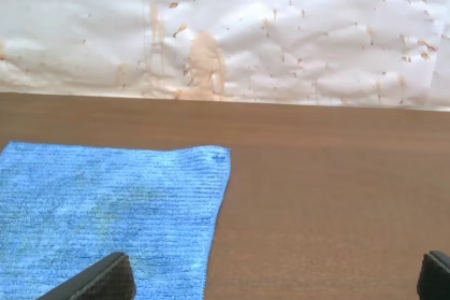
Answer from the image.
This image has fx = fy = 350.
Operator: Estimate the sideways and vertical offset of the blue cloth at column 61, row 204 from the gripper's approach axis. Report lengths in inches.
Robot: Move 9.1 in to the left and 5.8 in down.
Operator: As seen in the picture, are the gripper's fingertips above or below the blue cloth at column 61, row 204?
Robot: The gripper's fingertips appear below the blue cloth at column 61, row 204 in the picture.
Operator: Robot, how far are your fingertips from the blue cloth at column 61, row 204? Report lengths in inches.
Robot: Distance is 13.7 in.
